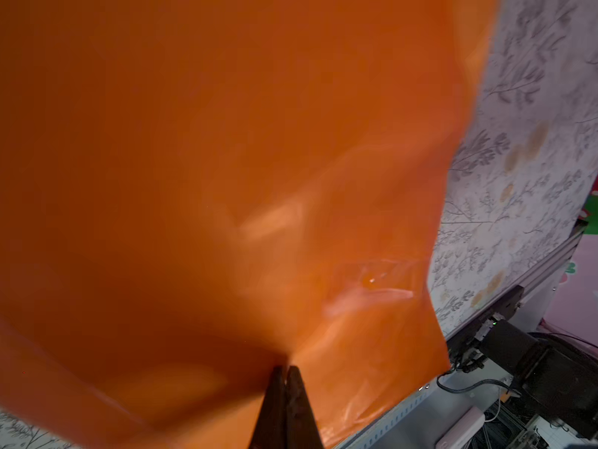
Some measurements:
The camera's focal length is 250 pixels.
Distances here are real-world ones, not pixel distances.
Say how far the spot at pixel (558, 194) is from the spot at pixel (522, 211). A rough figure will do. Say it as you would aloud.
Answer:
ten centimetres
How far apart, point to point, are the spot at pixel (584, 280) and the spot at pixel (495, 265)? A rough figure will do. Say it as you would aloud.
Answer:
thirty-eight centimetres
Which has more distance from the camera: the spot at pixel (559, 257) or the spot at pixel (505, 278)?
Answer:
the spot at pixel (559, 257)
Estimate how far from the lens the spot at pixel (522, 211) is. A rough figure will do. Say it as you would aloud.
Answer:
thirty-four centimetres
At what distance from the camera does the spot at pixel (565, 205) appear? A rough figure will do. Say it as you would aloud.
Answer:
forty-one centimetres
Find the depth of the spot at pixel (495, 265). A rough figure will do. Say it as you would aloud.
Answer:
thirty-six centimetres
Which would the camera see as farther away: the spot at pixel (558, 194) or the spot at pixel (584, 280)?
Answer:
the spot at pixel (584, 280)
